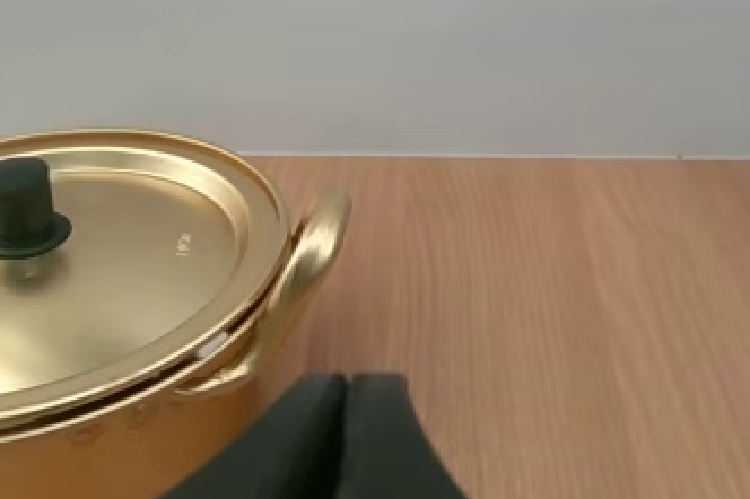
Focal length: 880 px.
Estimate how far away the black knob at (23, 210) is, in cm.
27.6
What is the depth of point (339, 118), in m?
0.482
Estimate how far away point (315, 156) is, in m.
0.493
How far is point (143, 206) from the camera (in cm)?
30.3
